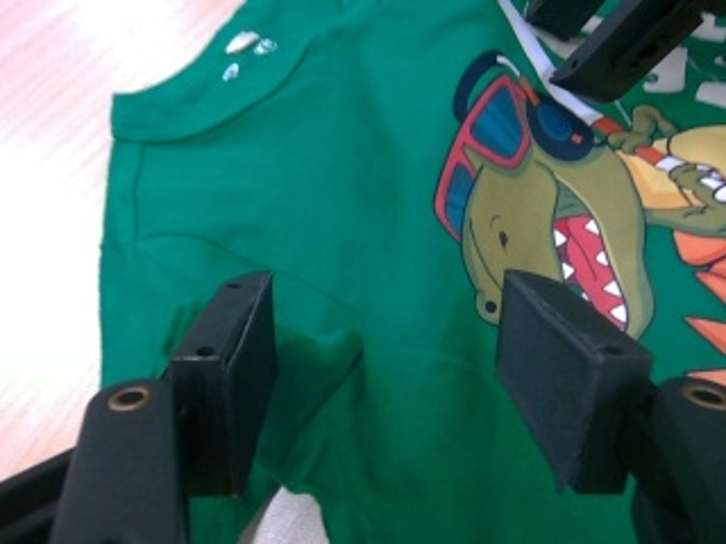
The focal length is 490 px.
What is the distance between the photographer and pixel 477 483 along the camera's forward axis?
0.114 m

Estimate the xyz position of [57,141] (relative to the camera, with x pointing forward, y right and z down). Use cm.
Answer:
(23.1, -14.6, -6.3)

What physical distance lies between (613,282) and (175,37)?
0.802 ft

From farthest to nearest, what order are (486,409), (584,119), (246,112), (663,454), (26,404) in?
1. (246,112)
2. (584,119)
3. (26,404)
4. (486,409)
5. (663,454)

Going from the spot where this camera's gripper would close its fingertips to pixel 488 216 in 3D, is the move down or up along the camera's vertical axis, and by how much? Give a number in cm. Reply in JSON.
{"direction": "up", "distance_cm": 2.6}

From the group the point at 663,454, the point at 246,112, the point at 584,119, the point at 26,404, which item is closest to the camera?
the point at 663,454

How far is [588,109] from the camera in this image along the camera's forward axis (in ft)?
0.611

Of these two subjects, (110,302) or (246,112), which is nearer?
(110,302)

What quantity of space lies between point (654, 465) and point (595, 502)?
0.049m

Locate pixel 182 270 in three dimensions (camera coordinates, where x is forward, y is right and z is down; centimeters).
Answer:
(17.8, -6.6, 0.0)

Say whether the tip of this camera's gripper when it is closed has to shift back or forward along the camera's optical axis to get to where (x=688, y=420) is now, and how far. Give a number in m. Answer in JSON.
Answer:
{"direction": "back", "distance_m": 0.053}

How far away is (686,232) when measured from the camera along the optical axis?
159 millimetres

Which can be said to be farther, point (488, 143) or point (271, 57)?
point (271, 57)

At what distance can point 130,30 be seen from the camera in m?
0.271

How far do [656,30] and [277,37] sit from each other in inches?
6.28

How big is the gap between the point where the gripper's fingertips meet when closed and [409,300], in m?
0.043

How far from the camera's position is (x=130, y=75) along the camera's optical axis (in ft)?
0.815

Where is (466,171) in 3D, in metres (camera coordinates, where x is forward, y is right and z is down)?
(0.175, 0.036, -0.036)

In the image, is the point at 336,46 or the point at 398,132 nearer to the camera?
the point at 398,132

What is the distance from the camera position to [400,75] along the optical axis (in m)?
0.201

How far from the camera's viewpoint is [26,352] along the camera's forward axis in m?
0.173

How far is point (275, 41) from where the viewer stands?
23.3cm

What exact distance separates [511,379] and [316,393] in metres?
0.062

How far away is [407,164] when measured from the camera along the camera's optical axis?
181 millimetres

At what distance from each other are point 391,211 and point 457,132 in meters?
0.039

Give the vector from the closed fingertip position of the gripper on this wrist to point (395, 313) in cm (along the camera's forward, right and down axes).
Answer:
(4.1, 0.4, 0.6)

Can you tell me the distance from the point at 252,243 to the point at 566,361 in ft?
0.419
